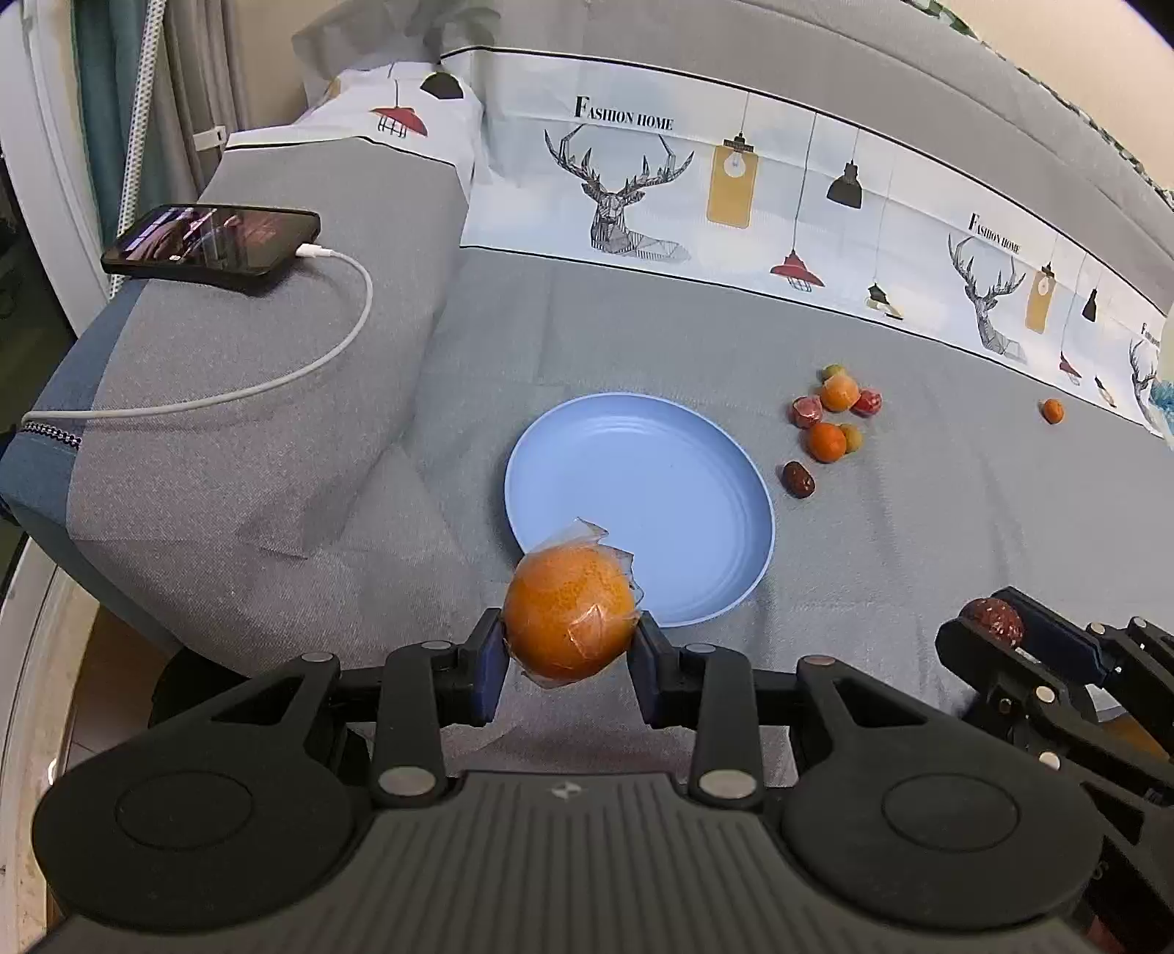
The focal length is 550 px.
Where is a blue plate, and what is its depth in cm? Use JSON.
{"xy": [639, 478], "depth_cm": 42.2}
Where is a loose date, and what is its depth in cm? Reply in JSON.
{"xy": [798, 479], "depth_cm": 43.4}
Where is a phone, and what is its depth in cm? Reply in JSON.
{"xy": [213, 246], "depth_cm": 26.6}
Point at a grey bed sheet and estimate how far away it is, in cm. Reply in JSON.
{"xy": [918, 529], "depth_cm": 43.5}
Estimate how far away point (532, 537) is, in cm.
37.0
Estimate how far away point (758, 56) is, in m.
0.503
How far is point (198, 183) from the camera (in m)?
0.590
